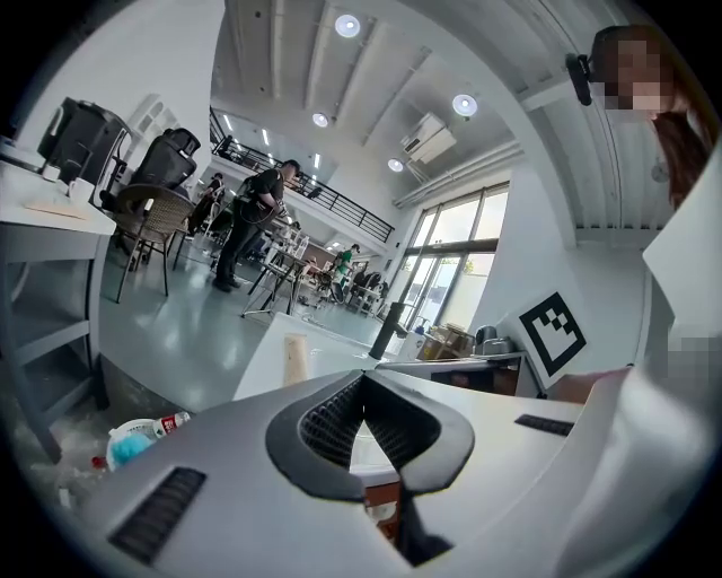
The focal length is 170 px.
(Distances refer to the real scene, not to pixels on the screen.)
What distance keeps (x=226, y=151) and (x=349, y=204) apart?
198.72 inches

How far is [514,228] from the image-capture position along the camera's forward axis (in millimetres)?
2260

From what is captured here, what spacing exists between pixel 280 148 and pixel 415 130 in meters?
4.708

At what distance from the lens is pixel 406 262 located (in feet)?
17.832

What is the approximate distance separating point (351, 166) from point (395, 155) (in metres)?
1.646

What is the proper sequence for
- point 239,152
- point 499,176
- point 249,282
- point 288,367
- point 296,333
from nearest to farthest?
point 288,367 → point 296,333 → point 249,282 → point 499,176 → point 239,152

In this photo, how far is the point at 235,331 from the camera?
1048mm

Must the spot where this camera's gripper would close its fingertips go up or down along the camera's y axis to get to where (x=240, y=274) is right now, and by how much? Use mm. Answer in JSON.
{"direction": "up", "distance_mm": 232}

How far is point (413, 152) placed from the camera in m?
4.196

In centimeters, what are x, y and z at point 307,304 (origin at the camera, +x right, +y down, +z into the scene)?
(-96.3, 31.5, 287.2)

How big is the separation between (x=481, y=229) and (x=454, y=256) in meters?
0.888

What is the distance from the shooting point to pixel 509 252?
226.1 cm

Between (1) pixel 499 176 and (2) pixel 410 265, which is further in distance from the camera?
(2) pixel 410 265

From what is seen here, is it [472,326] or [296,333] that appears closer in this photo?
[296,333]

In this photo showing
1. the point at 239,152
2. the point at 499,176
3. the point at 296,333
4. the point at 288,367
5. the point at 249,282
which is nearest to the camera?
the point at 288,367

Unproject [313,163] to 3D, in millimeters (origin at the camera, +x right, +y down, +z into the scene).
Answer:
(-1838, -4538, 5370)

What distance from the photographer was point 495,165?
2872 mm

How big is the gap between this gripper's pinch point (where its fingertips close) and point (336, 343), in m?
0.360

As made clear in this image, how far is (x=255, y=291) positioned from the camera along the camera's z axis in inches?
79.58

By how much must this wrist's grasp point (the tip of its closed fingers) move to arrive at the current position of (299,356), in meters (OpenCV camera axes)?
(-0.114, 0.064, 0.154)

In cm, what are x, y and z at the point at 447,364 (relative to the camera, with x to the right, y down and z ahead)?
(7.0, 6.5, 12.6)

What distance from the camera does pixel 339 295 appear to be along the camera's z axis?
10.258 feet

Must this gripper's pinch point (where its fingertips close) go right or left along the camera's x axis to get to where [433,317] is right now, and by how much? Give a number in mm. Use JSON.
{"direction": "right", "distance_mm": 1567}

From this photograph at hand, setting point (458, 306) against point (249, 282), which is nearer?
point (249, 282)

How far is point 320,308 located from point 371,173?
5550mm

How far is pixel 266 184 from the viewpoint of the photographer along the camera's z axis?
58.65 inches

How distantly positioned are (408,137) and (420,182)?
1.742 metres
